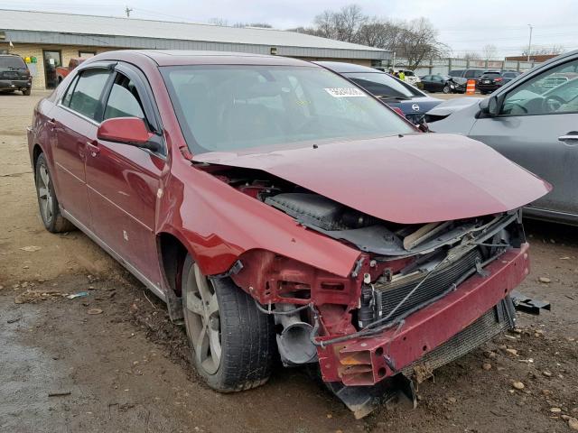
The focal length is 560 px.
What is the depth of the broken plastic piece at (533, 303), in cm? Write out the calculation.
Opposite edges: (511, 296), (550, 309)
Physical size ≈ 24.6 cm
Size in pixels = √((550 - 511)² + (309 - 296)²) = 41 px
Distance = focal length · physical size / size in pixels = 560 · 24.6 / 41 = 336.0 cm
